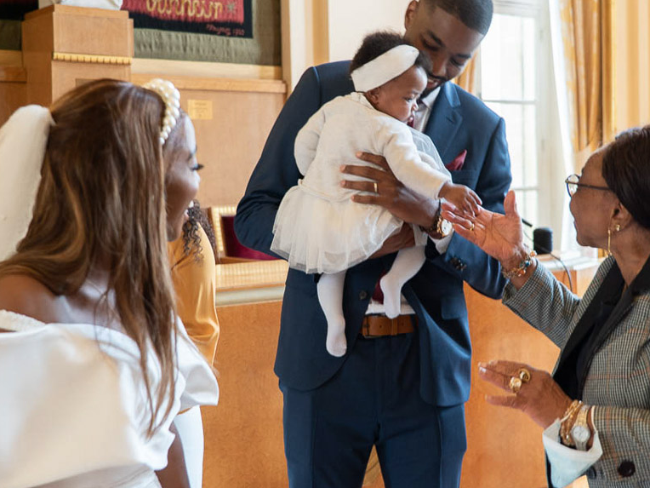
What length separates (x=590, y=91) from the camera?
341 inches

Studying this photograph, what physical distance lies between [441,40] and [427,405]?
87cm

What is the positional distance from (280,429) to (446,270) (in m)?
1.05

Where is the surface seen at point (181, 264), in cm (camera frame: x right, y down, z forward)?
(-34, 5, 222)

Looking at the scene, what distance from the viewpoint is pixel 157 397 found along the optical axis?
1465 mm

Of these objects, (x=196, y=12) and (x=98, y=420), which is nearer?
(x=98, y=420)

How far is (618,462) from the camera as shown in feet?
5.60

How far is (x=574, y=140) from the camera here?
8.59 metres

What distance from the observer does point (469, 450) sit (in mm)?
3545

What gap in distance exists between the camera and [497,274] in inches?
88.8

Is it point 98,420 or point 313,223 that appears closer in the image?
point 98,420

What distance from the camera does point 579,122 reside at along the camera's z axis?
859cm

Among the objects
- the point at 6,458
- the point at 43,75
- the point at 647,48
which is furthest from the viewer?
the point at 647,48

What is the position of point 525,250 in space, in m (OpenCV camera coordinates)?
(0.48, 0.02, 2.26)

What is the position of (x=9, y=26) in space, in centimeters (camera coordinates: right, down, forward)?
(-194, -133, 579)

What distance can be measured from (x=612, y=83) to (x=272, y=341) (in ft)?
21.9

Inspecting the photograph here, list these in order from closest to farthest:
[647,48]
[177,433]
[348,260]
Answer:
[177,433] → [348,260] → [647,48]

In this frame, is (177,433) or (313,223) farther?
(313,223)

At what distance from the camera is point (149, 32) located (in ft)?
20.6

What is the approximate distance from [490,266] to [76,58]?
12.9 feet

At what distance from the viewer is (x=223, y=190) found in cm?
656

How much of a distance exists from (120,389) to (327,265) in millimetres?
817

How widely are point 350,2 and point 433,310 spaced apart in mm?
5083
